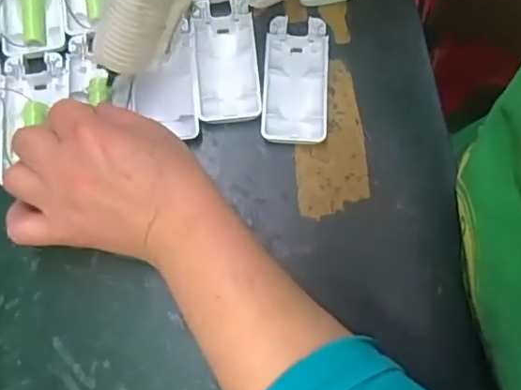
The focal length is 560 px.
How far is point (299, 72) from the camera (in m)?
0.40
